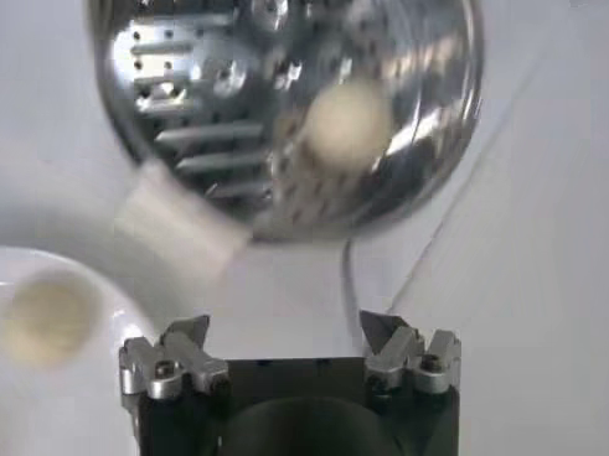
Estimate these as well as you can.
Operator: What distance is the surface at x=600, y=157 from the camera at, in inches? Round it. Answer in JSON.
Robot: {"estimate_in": 28}
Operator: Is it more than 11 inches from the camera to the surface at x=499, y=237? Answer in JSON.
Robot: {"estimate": true}
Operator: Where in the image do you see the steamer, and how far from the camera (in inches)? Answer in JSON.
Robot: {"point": [186, 73], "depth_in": 13}
